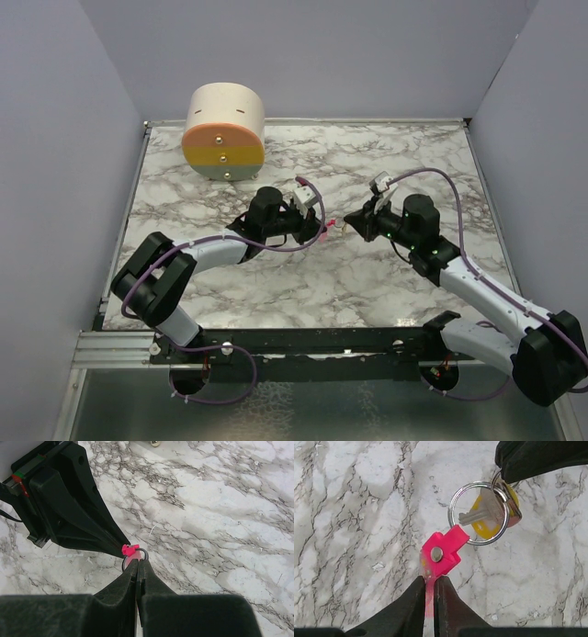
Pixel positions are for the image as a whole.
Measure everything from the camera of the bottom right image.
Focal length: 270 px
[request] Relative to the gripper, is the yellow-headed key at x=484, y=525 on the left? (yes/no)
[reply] no
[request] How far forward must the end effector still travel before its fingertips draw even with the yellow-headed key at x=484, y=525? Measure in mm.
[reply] 17
